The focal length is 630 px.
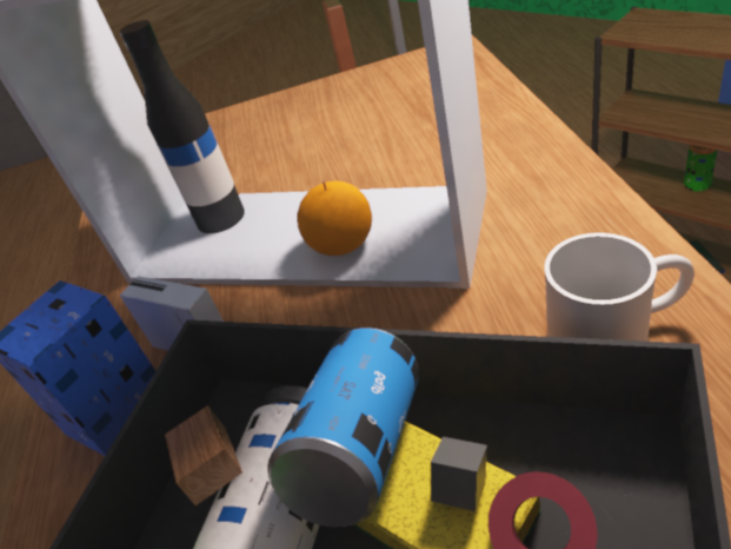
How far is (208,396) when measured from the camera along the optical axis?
54.6 centimetres

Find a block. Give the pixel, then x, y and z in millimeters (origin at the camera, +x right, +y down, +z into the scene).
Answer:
(201,455), at (-104, 114, 397)

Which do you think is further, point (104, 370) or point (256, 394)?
point (256, 394)

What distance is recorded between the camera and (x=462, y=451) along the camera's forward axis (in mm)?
390

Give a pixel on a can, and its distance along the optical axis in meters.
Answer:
(345, 430), 0.348 meters

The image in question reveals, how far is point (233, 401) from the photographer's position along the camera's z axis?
54.1 cm

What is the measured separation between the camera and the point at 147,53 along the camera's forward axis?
604mm

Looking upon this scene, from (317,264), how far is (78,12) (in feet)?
1.12

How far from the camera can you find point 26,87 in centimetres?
56.3

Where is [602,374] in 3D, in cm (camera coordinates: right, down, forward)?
(16.3, 6.9, 43.5)

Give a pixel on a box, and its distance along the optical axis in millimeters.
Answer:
(166, 308), 550 millimeters

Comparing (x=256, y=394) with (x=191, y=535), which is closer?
(x=191, y=535)

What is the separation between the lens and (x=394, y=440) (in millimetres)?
380

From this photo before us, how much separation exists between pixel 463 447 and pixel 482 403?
3.80 inches

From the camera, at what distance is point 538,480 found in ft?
1.18

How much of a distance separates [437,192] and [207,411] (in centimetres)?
36.9

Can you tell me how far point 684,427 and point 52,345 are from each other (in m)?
0.45

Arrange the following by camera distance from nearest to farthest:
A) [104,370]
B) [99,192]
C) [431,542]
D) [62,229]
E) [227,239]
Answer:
[431,542], [104,370], [99,192], [227,239], [62,229]

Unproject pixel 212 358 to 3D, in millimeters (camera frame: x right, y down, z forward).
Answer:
(-133, 73, 544)

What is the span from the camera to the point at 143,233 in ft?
2.35

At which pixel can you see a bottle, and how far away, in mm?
[184, 136], 646 mm
